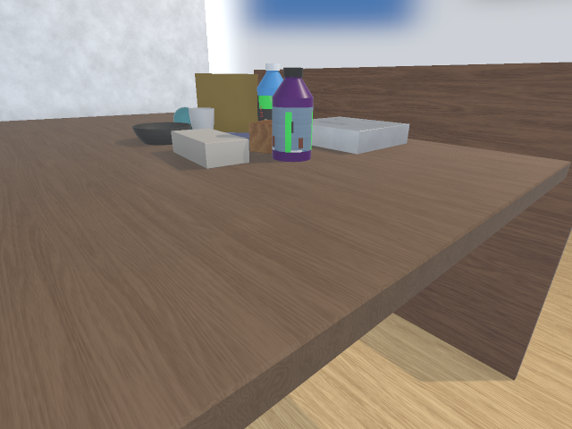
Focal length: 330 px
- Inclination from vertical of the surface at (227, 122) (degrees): 0°
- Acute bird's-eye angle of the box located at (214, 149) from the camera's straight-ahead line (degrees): 37°
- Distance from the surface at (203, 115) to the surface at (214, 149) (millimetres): 255 mm
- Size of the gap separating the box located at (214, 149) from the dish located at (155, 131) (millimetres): 59 mm
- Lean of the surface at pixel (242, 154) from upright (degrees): 0°
